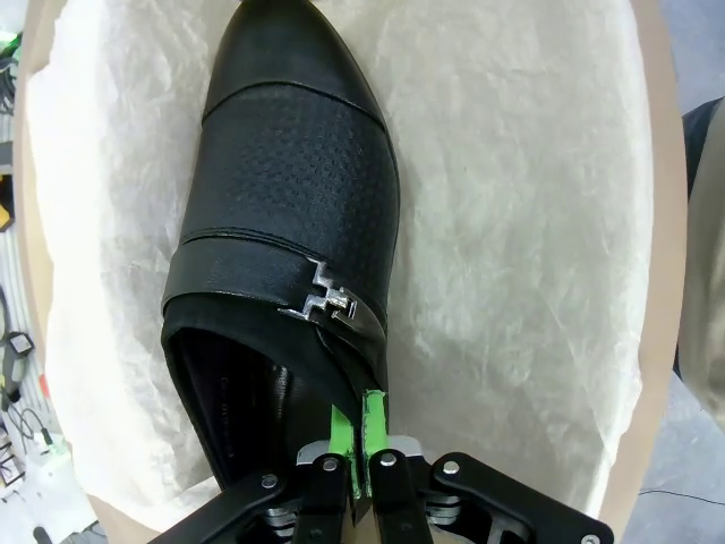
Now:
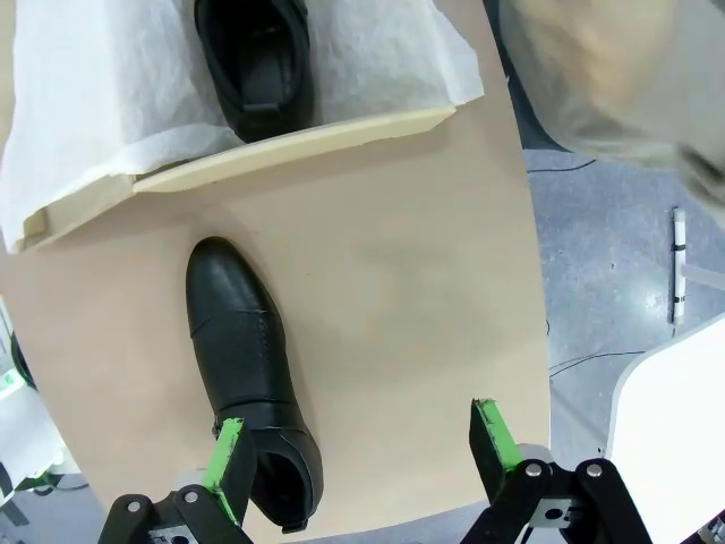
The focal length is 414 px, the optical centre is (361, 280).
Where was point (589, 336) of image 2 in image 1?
[657, 472]
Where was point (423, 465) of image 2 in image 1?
out of view
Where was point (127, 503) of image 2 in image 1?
on the gripper
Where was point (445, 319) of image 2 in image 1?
out of view
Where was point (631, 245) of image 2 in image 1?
out of view
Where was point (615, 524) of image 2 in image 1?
on the gripper
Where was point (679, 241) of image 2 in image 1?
out of view
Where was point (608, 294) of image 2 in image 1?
[689, 435]
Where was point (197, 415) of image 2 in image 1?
out of view
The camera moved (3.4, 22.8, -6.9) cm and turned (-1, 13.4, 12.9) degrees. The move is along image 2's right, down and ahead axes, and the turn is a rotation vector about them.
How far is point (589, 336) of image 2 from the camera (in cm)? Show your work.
Match in image 1: (657, 472)
Lens distortion: too large to triangulate
Depth by eye: about 138.5 cm
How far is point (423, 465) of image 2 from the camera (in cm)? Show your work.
Match in image 1: out of view, so can't triangulate
Depth by eye: about 42.8 cm
